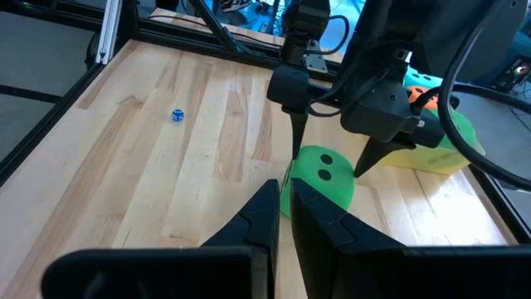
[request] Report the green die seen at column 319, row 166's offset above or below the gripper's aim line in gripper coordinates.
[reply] Shift 0.082m down.
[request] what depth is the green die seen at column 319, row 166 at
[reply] 0.331m from the camera.
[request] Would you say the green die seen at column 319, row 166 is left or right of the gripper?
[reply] Looks like right.
